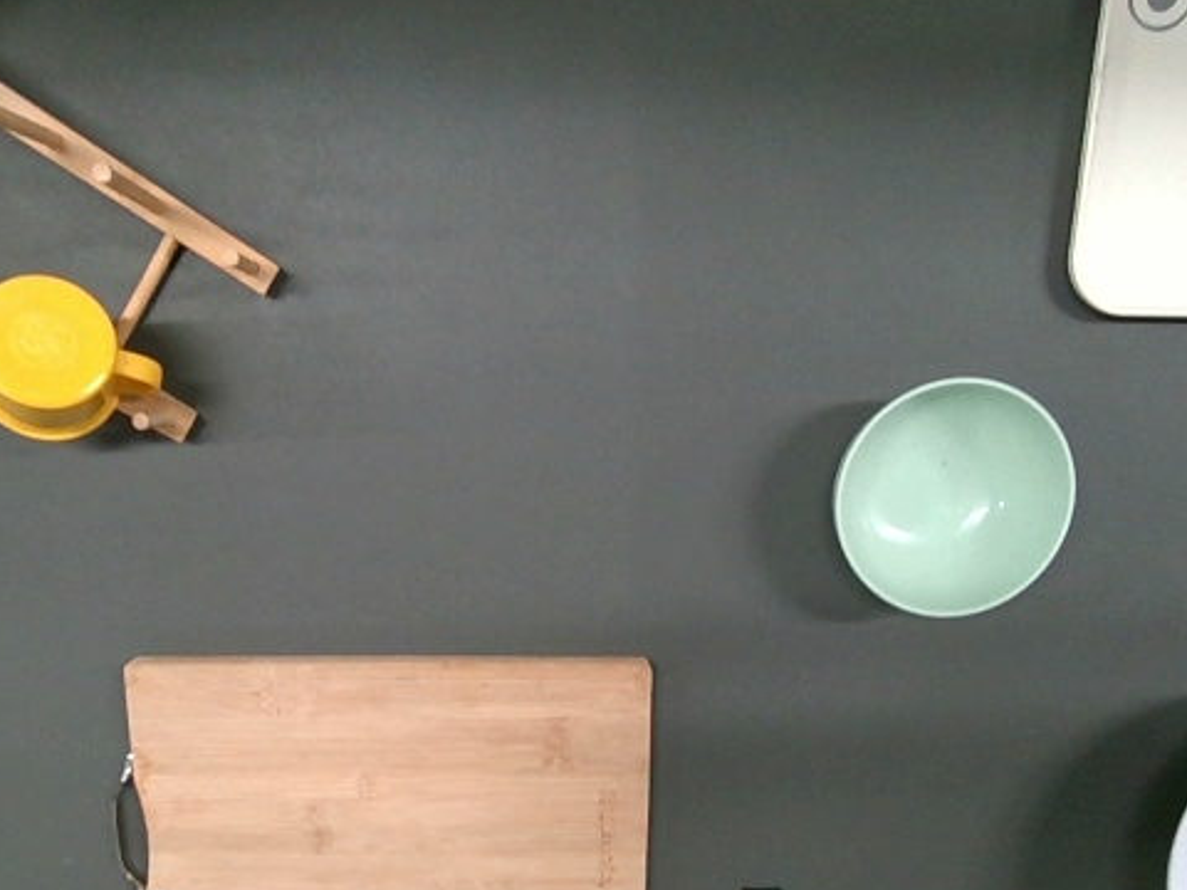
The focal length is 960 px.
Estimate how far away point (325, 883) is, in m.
0.63
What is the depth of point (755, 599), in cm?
60.1
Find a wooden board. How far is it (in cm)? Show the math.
Location: (379, 829)
Endpoints: (147, 829), (646, 829)
Apparent size = 646 − 147 = 499 px
True size ≈ 32.6 cm
Distance from the camera = focal length × true size ÷ apparent size = 960 × 32.6 ÷ 499 = 62.7 cm
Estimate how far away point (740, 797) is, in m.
0.63
